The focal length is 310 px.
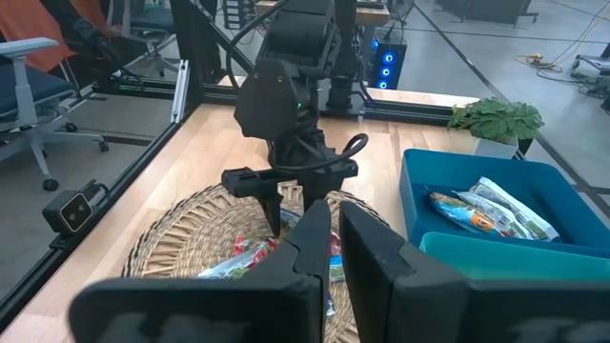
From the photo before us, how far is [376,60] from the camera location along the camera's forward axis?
2867 mm

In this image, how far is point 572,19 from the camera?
4520 mm

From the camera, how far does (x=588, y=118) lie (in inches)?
117.81

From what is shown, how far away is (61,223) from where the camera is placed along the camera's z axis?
40.7cm

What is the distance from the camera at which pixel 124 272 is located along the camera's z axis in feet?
1.23

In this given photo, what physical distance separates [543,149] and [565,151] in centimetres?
15.4

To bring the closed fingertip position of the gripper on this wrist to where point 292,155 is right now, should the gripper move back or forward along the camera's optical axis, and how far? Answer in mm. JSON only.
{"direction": "forward", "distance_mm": 243}

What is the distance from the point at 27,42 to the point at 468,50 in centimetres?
490.8

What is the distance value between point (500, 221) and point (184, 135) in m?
0.62

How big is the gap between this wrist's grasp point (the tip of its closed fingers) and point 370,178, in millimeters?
484

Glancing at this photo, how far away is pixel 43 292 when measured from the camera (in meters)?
0.36

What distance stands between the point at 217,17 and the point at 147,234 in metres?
0.53

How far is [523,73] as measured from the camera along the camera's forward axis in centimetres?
394.7

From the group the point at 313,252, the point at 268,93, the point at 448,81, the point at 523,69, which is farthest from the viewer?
the point at 523,69

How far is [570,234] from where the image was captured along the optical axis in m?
0.47

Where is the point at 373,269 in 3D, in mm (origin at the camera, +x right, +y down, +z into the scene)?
(15, 23, 72)

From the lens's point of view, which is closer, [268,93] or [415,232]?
[268,93]

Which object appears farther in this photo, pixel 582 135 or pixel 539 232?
pixel 582 135

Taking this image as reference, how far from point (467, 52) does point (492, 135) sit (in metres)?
4.58

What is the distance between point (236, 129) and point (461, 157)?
1.539 ft

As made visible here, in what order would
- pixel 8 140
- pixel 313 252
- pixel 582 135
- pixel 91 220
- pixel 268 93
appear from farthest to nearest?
1. pixel 582 135
2. pixel 8 140
3. pixel 91 220
4. pixel 268 93
5. pixel 313 252

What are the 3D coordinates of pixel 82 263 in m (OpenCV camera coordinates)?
(-0.290, 0.118, 0.393)

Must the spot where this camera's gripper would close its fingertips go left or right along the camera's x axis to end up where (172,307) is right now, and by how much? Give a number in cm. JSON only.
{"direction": "left", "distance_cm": 2.6}

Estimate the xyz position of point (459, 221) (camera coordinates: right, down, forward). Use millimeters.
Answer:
(238, 78, 481)

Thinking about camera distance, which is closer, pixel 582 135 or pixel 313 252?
pixel 313 252

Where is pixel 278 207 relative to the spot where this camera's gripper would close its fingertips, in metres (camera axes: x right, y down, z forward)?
(-0.047, 0.027, 0.282)

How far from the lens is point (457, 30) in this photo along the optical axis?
4824 mm
